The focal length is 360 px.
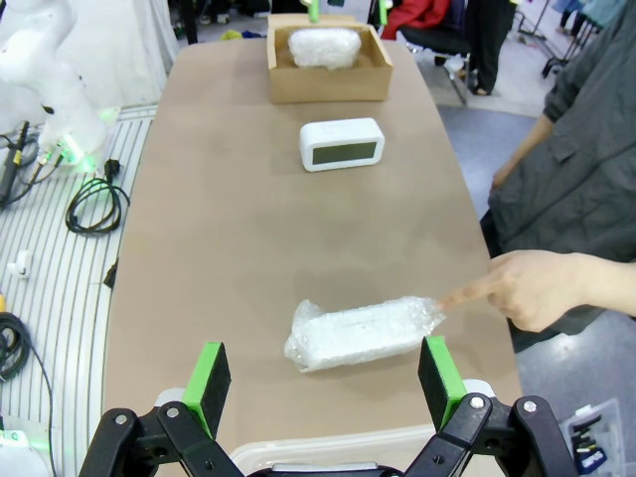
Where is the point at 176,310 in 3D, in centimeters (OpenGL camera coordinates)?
(-20.2, -9.2, -48.2)

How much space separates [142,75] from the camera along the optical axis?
5.540 ft

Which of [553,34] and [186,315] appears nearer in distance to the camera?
[186,315]

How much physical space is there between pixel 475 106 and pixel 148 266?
2.29 m

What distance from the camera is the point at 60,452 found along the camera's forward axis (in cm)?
46.0

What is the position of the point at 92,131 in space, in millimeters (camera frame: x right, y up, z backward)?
(-565, 285, -752)

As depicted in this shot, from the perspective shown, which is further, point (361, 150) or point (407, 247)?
point (361, 150)

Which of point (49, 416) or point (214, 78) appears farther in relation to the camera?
point (214, 78)

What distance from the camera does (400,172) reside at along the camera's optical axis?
0.62 meters

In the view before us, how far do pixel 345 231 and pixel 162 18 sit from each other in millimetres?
1994

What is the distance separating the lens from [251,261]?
526 millimetres

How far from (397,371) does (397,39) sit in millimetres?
2181

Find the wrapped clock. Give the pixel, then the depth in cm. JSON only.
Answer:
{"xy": [363, 333], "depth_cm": 40.6}

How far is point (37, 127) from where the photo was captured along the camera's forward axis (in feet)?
2.68

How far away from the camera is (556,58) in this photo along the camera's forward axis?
7.879 ft

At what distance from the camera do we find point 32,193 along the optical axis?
72.2 centimetres

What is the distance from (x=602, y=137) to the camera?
40.7 centimetres

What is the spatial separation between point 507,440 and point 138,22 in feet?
6.63
